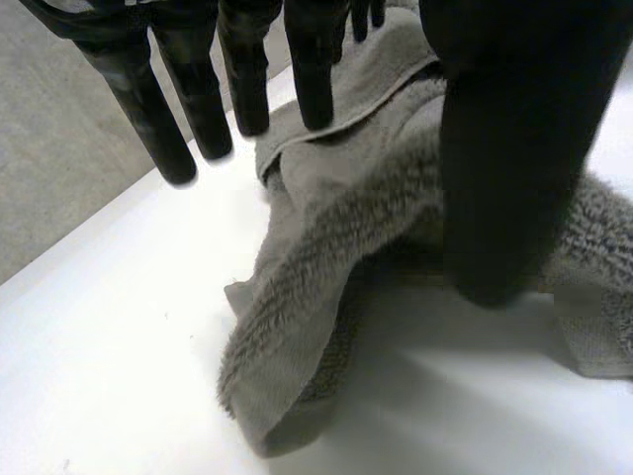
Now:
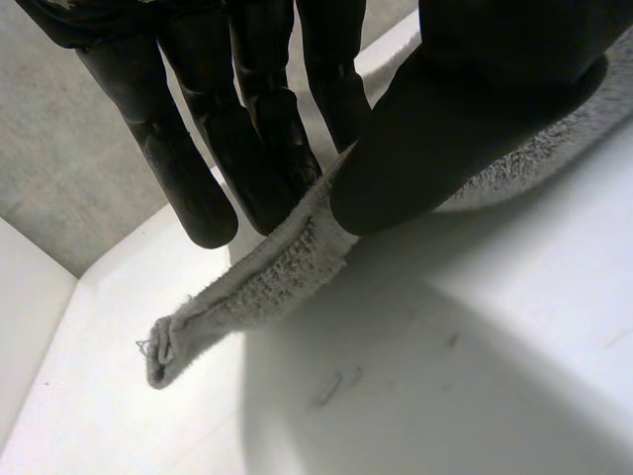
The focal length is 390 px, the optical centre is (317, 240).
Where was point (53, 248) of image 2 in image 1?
out of view
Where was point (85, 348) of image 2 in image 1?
out of view
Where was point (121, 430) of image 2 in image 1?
out of view
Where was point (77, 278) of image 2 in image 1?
out of view
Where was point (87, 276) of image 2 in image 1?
out of view
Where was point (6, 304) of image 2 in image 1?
out of view
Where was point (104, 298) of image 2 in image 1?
out of view
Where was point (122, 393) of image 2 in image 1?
out of view
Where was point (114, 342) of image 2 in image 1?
out of view
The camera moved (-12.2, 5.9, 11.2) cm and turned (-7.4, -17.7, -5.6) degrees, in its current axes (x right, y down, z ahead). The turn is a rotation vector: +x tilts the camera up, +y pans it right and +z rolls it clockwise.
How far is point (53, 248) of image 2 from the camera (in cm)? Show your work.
Same point in image 1: out of view, so can't triangulate
Depth ≈ 62.4 cm
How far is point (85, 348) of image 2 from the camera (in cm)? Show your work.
Same point in image 1: out of view, so can't triangulate
Depth ≈ 37.9 cm
